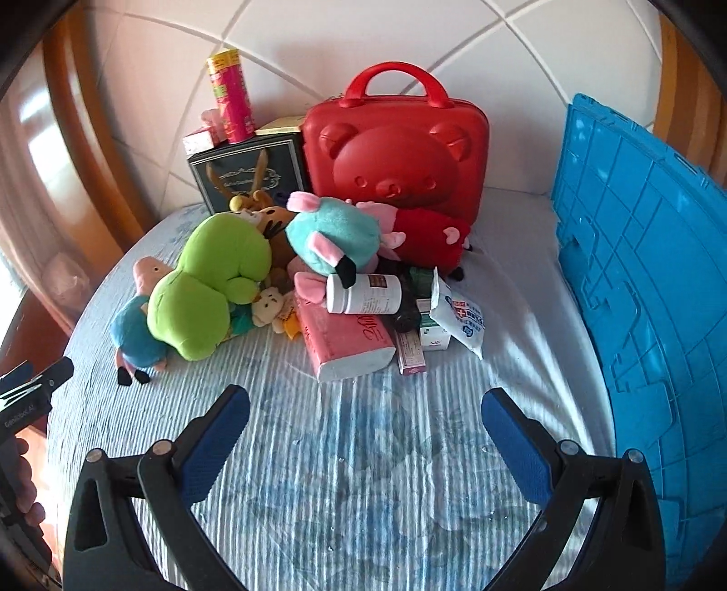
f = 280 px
Prompt: Estimate, in the real 3D scene, the distance from the point at [377, 517] to the point at [269, 105].
Response: Approx. 751 millimeters.

Prompt: Estimate, in the real 3D scene, the distance from the point at [437, 93] to the point at [157, 416].
Response: Approx. 617 millimeters.

Prompt: Estimate, in the real 3D scene, the distance from the point at [417, 191] to the point at [150, 274].
Response: Approx. 450 millimeters.

Prompt: What's the distance to the point at [157, 416] from the camera position?
Response: Approx. 306 millimeters.

